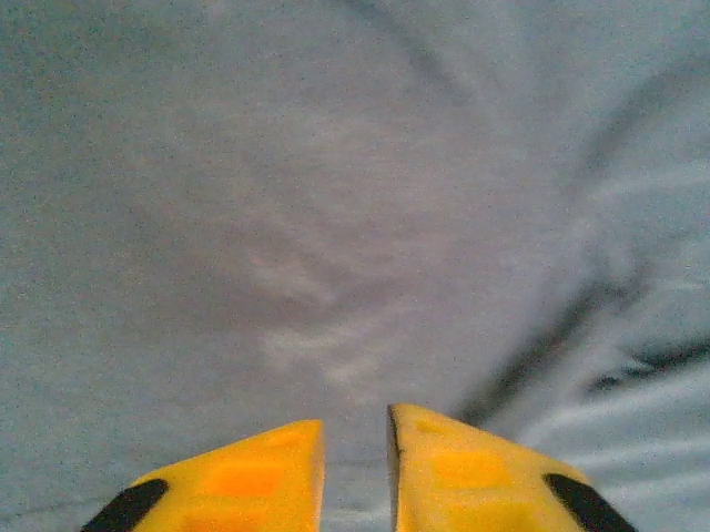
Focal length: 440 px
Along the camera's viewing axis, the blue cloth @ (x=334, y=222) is 4.8 in out.
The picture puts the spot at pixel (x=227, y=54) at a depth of 4.0 in.
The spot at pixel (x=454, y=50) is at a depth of 4.4 in.
